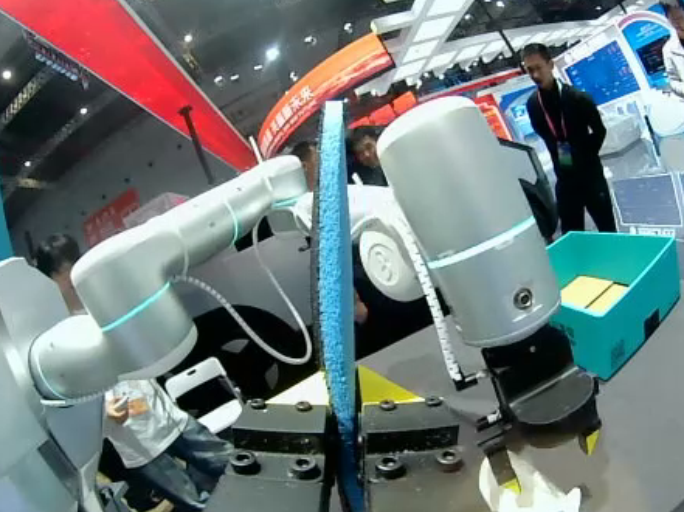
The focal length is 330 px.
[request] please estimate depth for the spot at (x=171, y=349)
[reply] 37.1 cm
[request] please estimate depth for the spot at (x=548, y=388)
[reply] 20.4 cm
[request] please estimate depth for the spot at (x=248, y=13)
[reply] 423.2 cm
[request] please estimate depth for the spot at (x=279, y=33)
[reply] 491.5 cm
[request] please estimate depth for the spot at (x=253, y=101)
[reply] 591.7 cm
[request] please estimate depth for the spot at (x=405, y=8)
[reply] 517.7 cm
